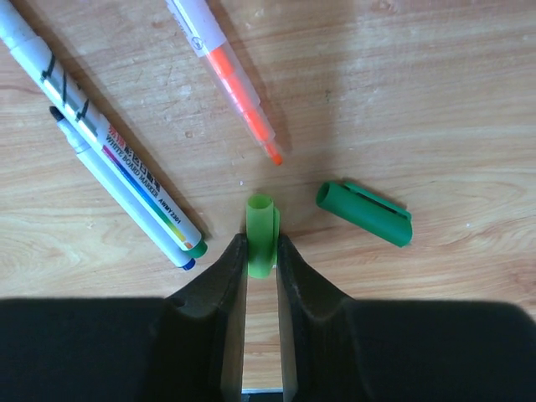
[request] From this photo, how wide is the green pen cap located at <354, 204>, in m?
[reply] 0.014 metres
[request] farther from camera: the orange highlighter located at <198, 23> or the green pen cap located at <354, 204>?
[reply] the green pen cap
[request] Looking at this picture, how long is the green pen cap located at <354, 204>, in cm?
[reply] 4.1 centimetres
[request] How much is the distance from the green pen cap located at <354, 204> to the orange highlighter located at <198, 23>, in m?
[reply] 0.082 metres
